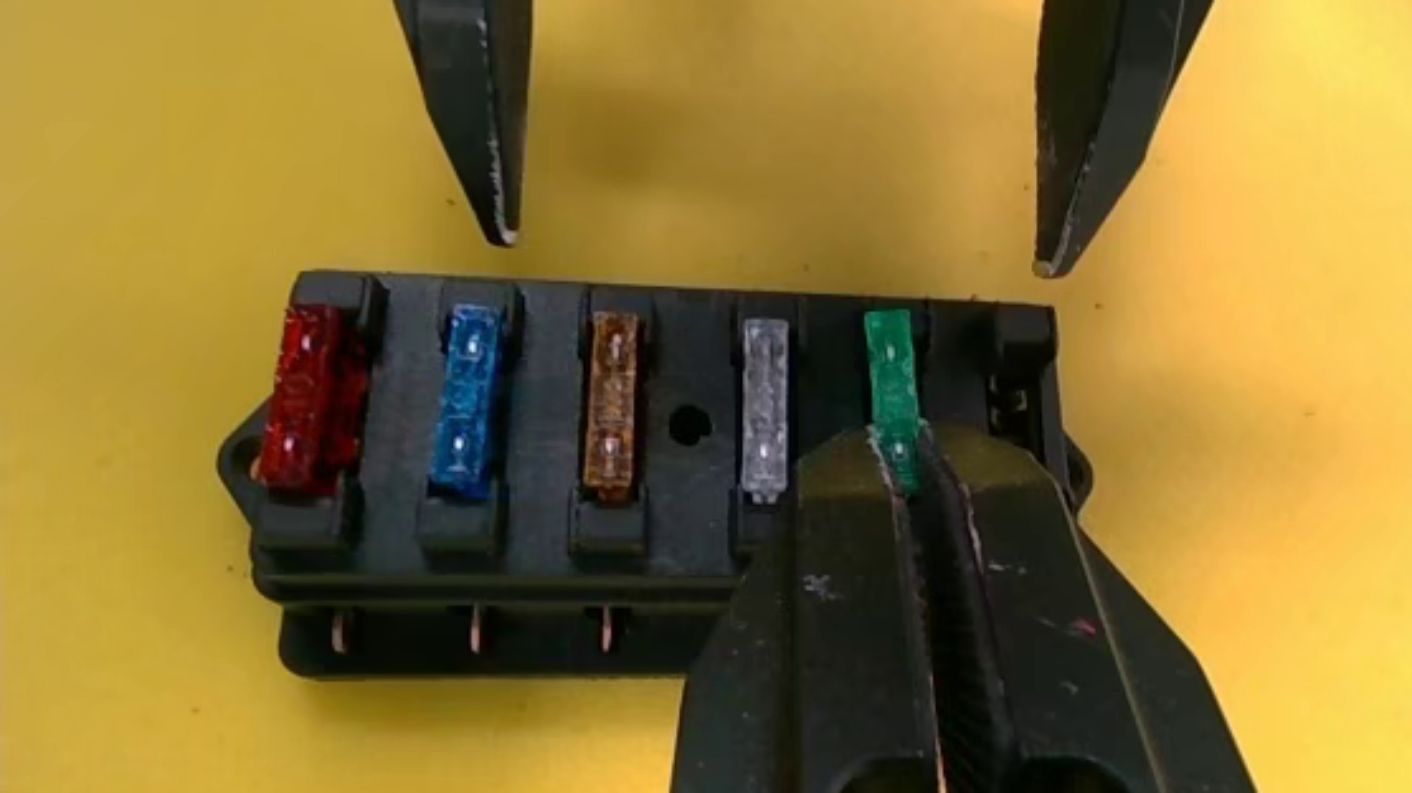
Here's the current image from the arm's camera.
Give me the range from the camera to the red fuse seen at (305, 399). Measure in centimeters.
About 10.0 cm.
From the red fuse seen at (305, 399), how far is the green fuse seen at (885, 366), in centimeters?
About 6.0 cm.
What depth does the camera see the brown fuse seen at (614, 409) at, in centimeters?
About 10.6 cm.
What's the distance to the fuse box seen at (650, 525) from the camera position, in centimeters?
About 10.8 cm.
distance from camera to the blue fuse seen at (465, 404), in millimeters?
About 103 mm.
